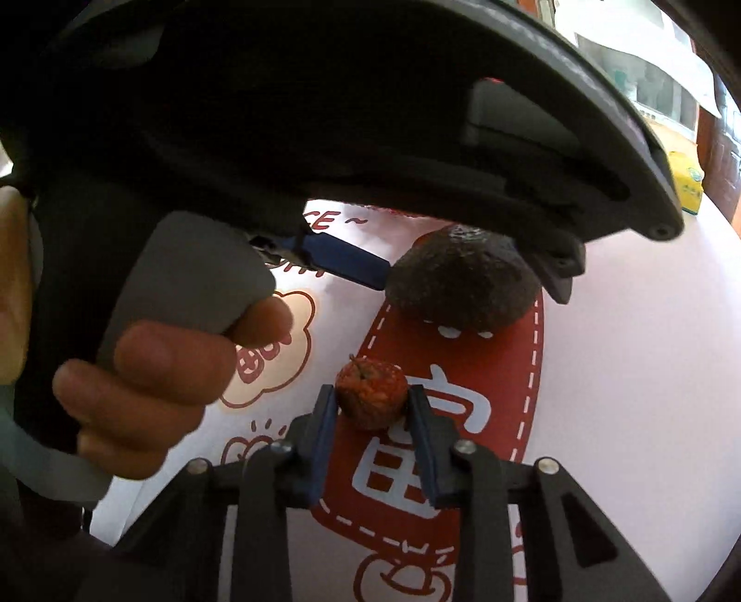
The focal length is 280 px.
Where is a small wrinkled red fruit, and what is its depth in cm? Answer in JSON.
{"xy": [371, 387], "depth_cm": 11.1}
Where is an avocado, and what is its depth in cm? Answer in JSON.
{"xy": [464, 277], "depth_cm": 11.4}
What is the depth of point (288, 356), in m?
0.161
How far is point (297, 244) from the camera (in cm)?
12.6
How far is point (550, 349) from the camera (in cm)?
12.9
